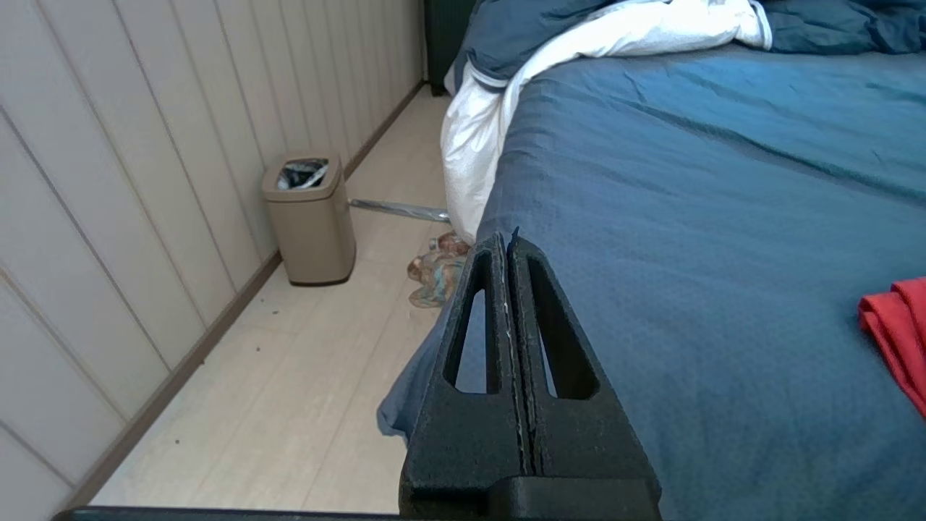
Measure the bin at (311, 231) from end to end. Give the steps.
Actual size ≈ 29.9 cm
Edges: (297, 152), (321, 283)
Apparent size = sqrt((321 - 297)^2 + (283 - 152)^2) = 133 px
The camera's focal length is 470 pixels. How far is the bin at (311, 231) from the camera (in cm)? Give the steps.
Distance = focal length * actual size / apparent size = 470 * 29.9 / 133 = 105.7 cm
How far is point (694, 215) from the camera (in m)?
0.445
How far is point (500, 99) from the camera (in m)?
0.849
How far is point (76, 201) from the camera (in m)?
0.662
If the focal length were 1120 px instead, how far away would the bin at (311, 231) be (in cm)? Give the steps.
Distance = focal length * actual size / apparent size = 1120 * 29.9 / 133 = 251.8 cm
